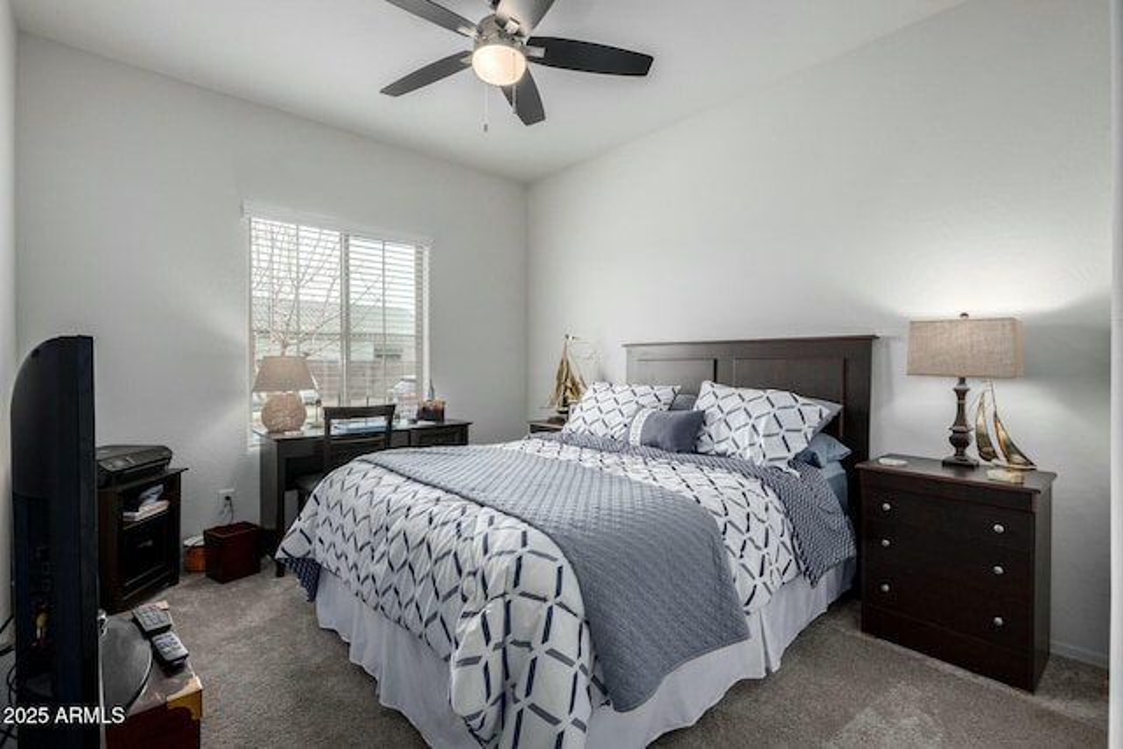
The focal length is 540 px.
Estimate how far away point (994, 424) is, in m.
2.400
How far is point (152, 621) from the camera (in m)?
1.672
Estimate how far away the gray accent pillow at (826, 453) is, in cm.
278.3
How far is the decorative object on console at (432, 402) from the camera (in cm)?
410.5
